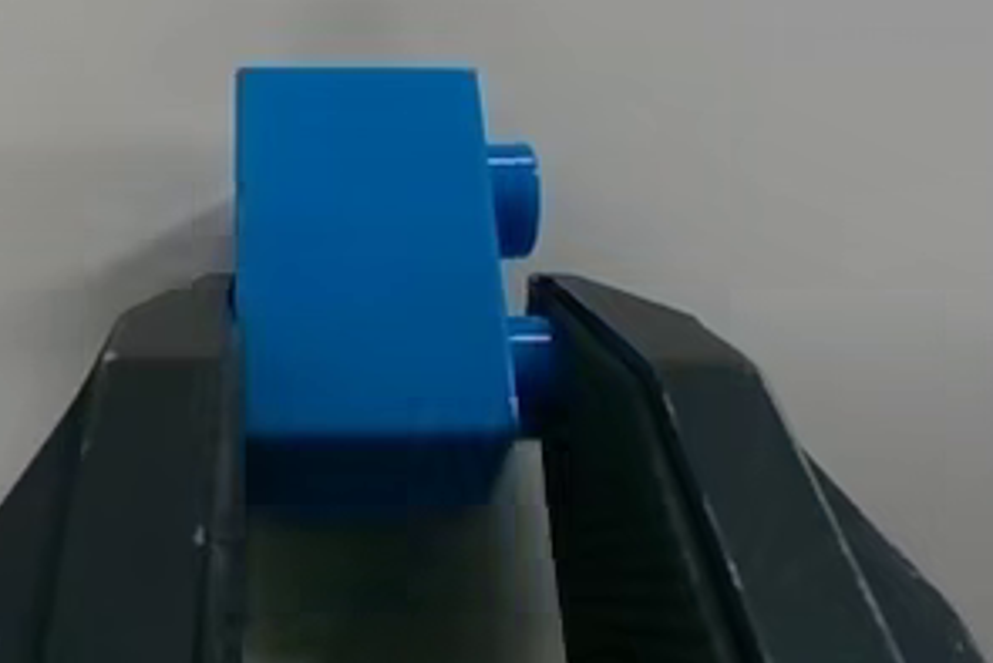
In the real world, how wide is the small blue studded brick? 0.7 inches
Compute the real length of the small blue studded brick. 1.3 inches
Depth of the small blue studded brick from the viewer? 3.6 inches
